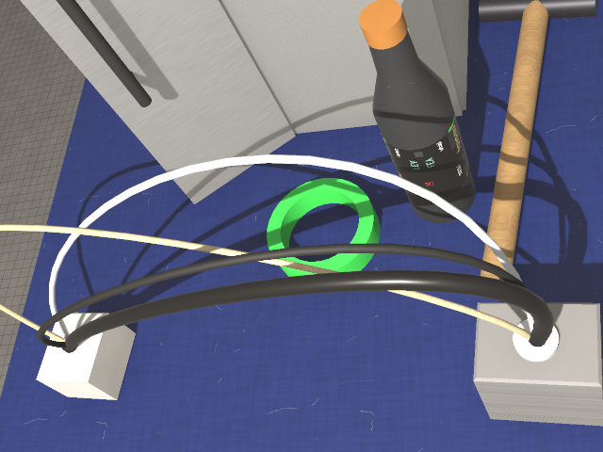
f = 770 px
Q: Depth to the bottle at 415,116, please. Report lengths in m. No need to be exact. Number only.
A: 0.57
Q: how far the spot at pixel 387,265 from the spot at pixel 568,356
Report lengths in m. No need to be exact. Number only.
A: 0.22
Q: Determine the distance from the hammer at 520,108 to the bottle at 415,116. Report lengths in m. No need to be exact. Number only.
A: 0.17
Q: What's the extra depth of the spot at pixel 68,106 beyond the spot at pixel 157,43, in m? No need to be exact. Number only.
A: 1.48
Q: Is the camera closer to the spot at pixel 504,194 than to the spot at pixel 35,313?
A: Yes.
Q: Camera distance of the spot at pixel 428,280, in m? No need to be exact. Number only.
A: 0.41
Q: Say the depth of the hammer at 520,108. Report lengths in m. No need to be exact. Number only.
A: 0.70
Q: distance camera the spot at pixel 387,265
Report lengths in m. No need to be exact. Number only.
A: 0.69
